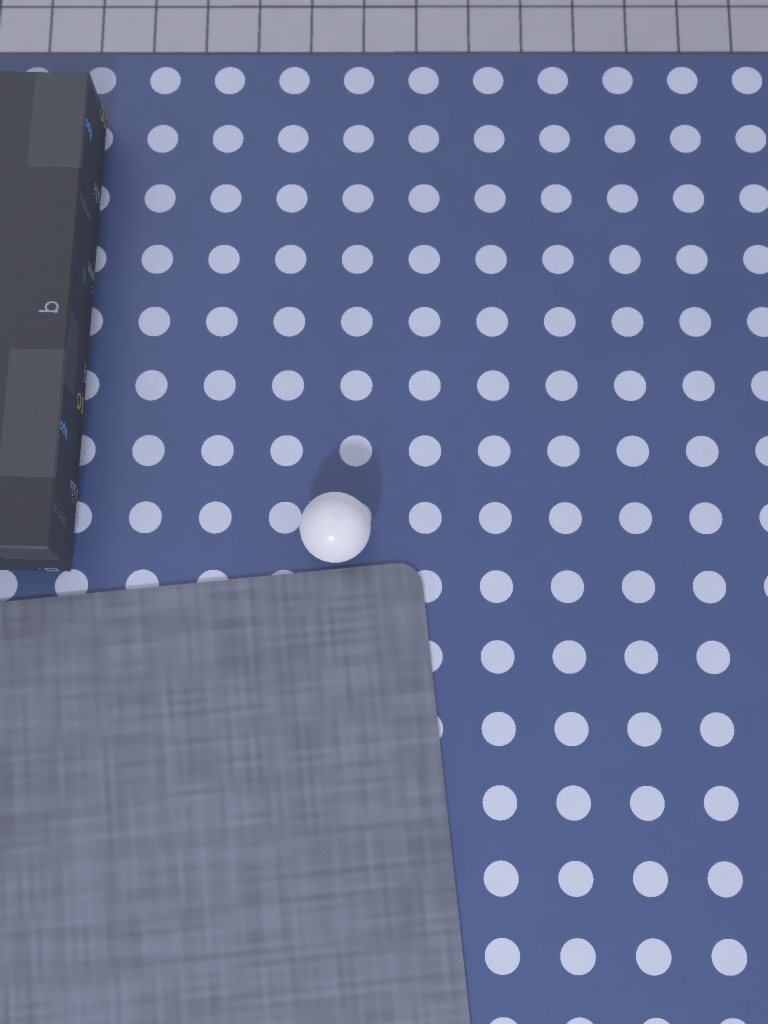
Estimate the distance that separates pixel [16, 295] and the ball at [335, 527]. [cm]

14.0 cm

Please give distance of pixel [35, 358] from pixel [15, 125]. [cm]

9.1 cm

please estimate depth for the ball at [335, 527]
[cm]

51.6 cm

